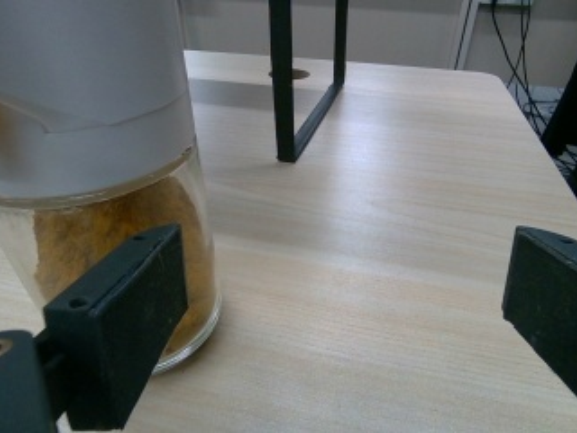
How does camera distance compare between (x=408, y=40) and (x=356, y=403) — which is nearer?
(x=356, y=403)

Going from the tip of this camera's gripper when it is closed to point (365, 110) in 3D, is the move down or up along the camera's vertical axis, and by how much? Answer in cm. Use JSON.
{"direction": "up", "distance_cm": 9.4}

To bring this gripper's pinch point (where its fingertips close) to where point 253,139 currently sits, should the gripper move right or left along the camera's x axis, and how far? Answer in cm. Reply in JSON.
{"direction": "left", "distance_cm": 3.9}

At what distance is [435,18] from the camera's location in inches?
48.86

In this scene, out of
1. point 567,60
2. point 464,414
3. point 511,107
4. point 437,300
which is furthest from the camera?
point 567,60

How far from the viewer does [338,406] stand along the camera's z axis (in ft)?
0.382

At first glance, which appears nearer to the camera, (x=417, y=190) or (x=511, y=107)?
(x=417, y=190)

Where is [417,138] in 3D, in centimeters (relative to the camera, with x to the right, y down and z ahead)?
(9.3, -5.7, 27.8)

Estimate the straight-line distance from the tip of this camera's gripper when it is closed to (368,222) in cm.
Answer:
8.6

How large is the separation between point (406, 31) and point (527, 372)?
4.527 feet

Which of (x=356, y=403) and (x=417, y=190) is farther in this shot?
(x=417, y=190)

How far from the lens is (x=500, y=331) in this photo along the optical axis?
0.451 feet

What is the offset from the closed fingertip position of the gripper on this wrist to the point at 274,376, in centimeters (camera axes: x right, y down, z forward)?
(-1.9, 4.4, 1.3)

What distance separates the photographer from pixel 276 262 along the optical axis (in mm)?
170

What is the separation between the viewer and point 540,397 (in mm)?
117

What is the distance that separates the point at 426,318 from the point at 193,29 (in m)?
1.644

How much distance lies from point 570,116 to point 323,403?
1188mm

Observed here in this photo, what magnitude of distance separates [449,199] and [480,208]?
16 millimetres

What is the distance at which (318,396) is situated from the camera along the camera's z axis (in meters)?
0.119

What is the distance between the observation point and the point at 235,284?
159mm

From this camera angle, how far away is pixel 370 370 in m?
0.126

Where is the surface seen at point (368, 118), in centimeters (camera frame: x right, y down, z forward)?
(6.4, -7.8, 30.9)

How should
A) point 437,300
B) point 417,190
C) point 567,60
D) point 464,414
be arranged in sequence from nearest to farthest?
1. point 464,414
2. point 437,300
3. point 417,190
4. point 567,60

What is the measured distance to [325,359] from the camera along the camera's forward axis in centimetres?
13.0

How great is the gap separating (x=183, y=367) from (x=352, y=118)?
0.776 feet

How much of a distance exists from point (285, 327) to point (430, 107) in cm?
26.1

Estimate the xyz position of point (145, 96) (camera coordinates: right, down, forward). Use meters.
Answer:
(-0.027, -0.023, 0.075)
